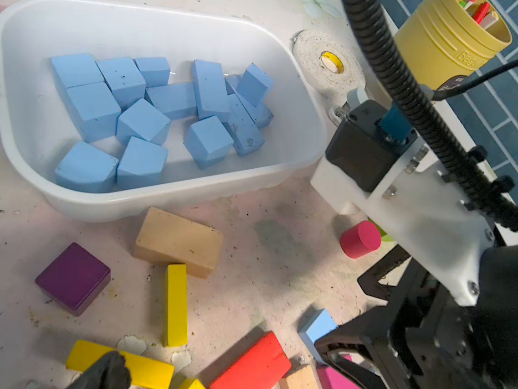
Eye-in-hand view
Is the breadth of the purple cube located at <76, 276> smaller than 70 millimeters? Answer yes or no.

yes

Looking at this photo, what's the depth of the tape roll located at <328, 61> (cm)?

46.2 centimeters or so.

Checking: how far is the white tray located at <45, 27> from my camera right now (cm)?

Close to 23.0 centimeters.

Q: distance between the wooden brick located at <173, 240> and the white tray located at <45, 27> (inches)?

Around 7.0 inches.

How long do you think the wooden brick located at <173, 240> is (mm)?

59 millimeters end to end.

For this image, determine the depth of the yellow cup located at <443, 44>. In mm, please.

About 377 millimeters.

